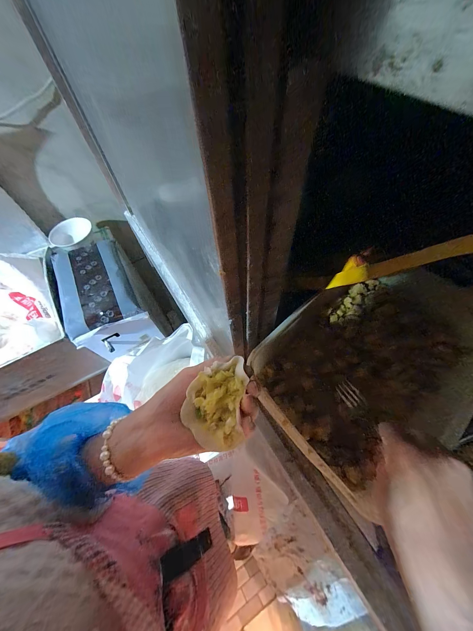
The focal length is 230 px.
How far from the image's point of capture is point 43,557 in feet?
0.552

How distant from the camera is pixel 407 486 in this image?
0.517ft

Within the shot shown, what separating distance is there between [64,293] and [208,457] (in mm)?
756

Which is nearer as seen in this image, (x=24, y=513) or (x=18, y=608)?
(x=18, y=608)

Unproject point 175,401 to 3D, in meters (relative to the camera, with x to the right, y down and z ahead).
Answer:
(-0.064, 0.090, 0.235)

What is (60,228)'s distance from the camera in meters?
0.799

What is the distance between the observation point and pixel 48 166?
0.688 m

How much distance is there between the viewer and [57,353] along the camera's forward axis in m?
0.649

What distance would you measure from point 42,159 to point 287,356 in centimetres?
89.2

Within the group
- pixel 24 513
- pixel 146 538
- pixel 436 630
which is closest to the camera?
pixel 436 630

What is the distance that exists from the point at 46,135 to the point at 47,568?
0.911 metres

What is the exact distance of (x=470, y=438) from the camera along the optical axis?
0.256m

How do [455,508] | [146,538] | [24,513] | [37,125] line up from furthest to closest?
1. [37,125]
2. [146,538]
3. [24,513]
4. [455,508]

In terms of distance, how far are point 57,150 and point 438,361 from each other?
103.2 cm

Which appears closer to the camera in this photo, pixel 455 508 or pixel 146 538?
pixel 455 508

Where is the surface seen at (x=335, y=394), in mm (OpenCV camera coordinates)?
(145, 116, 332)

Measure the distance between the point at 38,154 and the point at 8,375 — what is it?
0.633m

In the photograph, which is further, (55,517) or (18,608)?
(55,517)

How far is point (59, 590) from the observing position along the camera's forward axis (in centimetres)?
16.0

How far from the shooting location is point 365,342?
36.5 centimetres

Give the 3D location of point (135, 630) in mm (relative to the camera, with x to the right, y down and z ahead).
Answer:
(-86, 267, 192)

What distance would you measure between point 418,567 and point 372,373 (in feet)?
0.794

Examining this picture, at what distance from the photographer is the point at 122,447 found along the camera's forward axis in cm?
22.4
